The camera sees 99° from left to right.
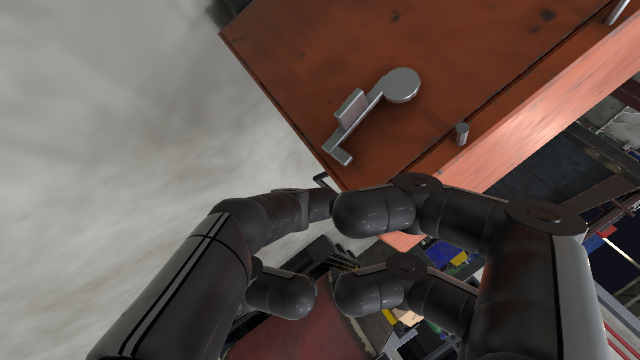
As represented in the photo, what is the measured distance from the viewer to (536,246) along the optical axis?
0.061m

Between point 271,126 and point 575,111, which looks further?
point 271,126

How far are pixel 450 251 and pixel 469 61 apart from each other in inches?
145.52

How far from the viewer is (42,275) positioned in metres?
0.823

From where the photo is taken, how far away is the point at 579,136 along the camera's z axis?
1.365m

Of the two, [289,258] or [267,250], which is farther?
[289,258]

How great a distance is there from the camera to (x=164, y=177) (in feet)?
2.652

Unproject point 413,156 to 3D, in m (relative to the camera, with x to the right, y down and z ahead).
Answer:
(0.103, -0.026, 0.305)

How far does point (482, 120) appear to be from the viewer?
0.942ft

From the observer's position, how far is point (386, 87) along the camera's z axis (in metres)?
0.320

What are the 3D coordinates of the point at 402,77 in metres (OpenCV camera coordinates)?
(0.094, -0.117, 0.316)

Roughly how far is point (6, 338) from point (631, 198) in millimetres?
4983

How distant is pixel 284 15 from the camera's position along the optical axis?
1.480 ft

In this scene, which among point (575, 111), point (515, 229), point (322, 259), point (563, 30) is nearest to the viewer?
point (515, 229)

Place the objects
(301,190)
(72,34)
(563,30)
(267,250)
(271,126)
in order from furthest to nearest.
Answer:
(267,250), (271,126), (72,34), (563,30), (301,190)

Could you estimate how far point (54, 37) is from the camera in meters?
0.462

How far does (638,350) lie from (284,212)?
8.645 metres

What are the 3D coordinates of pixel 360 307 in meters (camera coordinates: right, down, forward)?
(0.015, 0.046, 0.099)

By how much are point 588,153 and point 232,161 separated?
169.4cm

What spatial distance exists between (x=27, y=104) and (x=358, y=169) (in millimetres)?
622

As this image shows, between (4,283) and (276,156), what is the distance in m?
0.848

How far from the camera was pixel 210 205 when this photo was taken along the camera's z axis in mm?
1025

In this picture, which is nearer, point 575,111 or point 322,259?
point 575,111
